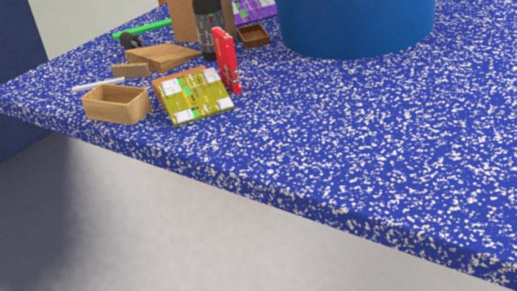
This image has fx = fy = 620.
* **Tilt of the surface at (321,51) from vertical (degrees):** 4
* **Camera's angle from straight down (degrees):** 59
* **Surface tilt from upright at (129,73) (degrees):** 0
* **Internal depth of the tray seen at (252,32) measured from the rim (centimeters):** 1.1
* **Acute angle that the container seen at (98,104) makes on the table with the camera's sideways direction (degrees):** 27
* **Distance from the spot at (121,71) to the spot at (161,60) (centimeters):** 6.3
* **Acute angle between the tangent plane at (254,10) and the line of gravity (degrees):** 65
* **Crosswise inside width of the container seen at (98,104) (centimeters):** 4.2
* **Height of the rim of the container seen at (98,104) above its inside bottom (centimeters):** 2.7
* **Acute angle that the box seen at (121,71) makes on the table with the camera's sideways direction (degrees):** 12
